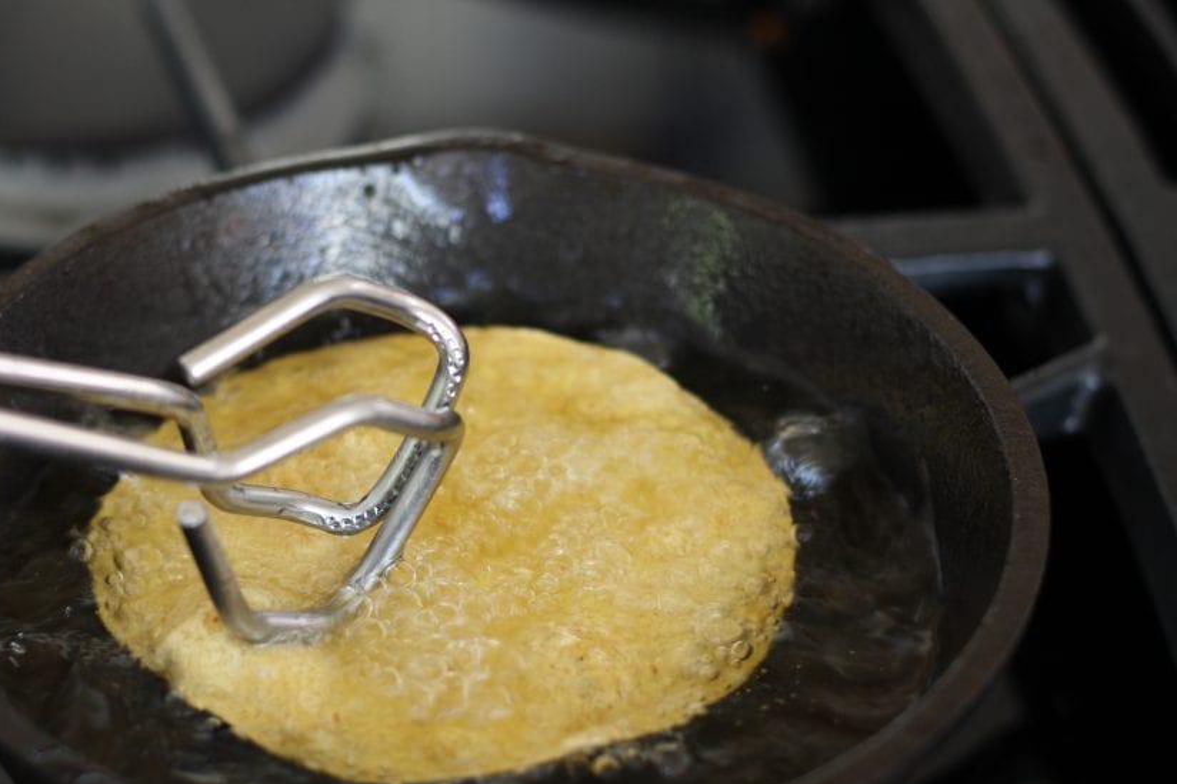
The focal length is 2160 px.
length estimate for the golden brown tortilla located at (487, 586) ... 135 mm
